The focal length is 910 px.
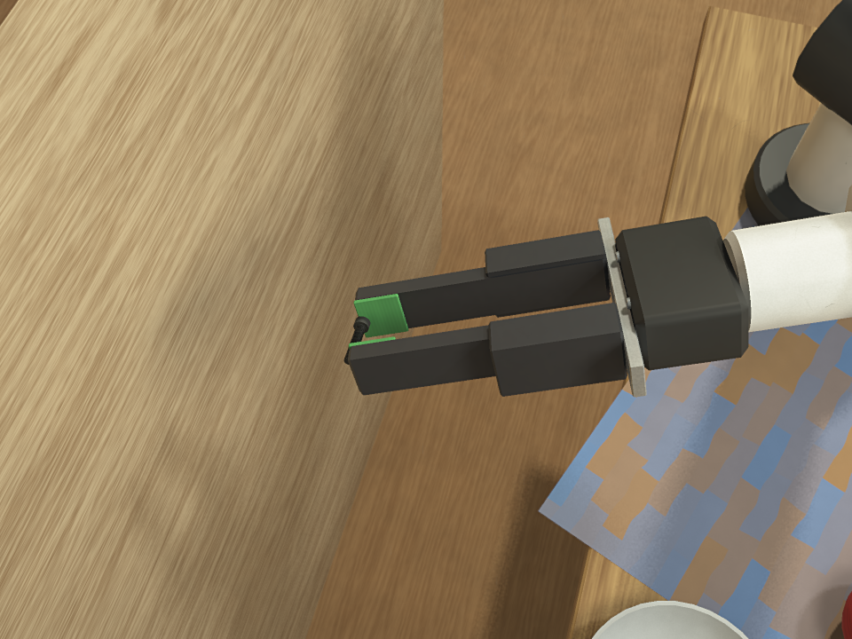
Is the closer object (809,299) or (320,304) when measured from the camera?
(809,299)

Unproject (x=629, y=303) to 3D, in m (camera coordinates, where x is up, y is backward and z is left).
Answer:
(0.007, -0.401, -0.090)

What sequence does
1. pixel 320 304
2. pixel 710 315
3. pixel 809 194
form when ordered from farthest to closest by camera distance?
pixel 320 304
pixel 809 194
pixel 710 315

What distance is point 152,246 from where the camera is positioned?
51.9cm

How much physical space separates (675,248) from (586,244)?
4.2cm

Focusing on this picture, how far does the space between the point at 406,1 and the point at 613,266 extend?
58.4cm

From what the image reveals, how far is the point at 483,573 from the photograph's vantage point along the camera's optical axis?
4.317ft

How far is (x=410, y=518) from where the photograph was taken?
1.355 metres

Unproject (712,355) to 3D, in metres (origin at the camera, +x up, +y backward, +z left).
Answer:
(-0.016, -0.399, -0.125)

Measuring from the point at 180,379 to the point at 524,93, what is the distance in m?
1.274

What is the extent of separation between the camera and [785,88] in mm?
913

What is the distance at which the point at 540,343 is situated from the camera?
1.291 ft

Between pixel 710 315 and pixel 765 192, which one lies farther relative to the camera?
pixel 765 192

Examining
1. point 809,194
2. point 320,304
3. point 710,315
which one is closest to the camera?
point 710,315

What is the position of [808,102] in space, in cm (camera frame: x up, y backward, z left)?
(21.5, -90.4, -37.8)

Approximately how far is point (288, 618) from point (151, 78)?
0.829 meters

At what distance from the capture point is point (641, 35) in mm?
1807

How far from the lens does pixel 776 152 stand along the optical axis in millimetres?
832

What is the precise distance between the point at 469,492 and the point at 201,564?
0.673 meters

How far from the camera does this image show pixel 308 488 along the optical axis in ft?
3.464

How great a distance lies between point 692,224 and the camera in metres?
0.429

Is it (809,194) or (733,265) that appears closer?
(733,265)

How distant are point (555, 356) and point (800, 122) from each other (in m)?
0.620
